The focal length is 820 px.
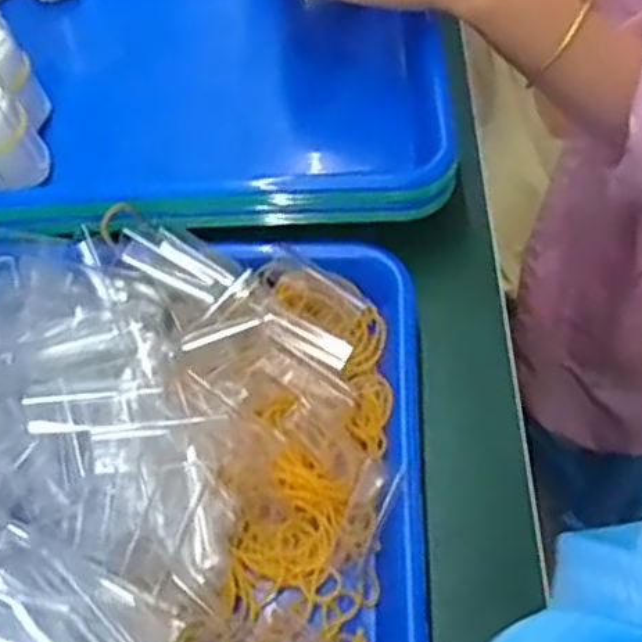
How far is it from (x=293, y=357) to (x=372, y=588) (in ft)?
0.376

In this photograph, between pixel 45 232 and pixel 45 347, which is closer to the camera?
pixel 45 347

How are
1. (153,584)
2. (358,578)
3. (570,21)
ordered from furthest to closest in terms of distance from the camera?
(570,21), (358,578), (153,584)

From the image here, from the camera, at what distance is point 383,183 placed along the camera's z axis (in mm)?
443

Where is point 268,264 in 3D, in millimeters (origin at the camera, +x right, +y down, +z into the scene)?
(-27, -29, 424)

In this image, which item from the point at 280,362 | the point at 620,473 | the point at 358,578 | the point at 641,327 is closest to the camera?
the point at 358,578

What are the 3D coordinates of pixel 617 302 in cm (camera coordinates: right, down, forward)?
(25.2, -1.5, 69.7)

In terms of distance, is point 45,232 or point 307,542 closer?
point 307,542

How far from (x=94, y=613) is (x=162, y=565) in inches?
1.23

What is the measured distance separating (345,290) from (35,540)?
0.636 feet

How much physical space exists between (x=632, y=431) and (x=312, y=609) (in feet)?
1.867

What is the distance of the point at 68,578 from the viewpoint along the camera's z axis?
31.7 cm

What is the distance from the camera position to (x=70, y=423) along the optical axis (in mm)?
345

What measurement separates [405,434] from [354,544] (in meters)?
0.055

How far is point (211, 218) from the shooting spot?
0.437 m

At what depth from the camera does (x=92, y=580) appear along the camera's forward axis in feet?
1.043

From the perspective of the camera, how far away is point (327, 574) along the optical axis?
1.188 ft

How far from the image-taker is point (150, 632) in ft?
1.039

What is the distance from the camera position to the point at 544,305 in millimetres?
731

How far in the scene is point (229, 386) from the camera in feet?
1.268

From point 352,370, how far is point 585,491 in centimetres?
72.6

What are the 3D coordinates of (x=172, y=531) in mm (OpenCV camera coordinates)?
(-60, 86, 334)

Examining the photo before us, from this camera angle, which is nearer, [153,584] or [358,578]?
[153,584]
